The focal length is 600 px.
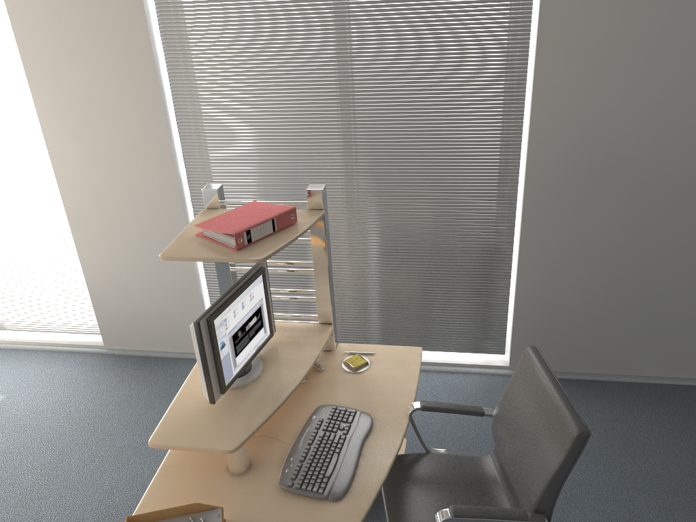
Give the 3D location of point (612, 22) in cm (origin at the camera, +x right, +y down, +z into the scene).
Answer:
(125, -113, 285)

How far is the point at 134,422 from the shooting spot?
3634 mm

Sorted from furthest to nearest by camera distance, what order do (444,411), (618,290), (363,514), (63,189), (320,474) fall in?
(63,189) → (618,290) → (444,411) → (320,474) → (363,514)

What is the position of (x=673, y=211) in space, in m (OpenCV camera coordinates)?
(1.74, -0.27, 3.22)

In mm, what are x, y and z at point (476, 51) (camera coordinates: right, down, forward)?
(656, -1064, 3069)

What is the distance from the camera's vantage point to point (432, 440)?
3370 mm

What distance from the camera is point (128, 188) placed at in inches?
144

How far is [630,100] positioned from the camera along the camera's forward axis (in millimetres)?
2999

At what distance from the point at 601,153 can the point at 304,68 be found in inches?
64.1

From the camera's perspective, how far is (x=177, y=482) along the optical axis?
225 centimetres

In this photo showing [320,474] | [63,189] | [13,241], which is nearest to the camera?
[320,474]

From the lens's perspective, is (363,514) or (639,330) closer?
(363,514)

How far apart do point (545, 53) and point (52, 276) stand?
11.3ft

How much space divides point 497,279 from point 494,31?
1.42 meters

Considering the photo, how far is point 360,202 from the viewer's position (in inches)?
140

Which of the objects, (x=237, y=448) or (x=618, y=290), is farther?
(x=618, y=290)

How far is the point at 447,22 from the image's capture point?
3.02m

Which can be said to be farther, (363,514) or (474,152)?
(474,152)

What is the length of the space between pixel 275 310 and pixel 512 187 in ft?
5.60

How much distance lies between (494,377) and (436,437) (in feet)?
2.18

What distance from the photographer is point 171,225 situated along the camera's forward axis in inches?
147

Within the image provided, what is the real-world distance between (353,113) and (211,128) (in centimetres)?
84

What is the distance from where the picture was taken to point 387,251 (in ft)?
12.0
